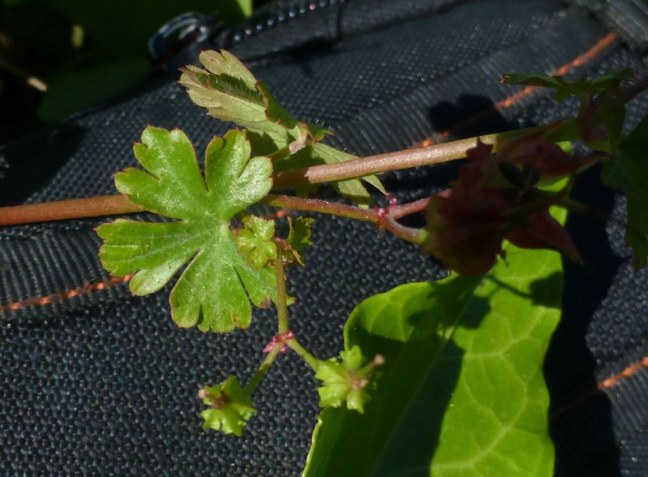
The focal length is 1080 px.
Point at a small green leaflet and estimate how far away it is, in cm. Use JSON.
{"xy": [265, 118], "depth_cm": 11.9}
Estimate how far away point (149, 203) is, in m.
0.12
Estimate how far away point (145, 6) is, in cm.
16.4
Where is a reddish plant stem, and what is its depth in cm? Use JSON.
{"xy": [380, 163], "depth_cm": 11.2}
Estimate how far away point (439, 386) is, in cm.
12.5
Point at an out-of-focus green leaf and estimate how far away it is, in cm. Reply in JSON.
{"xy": [567, 85], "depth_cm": 11.2}
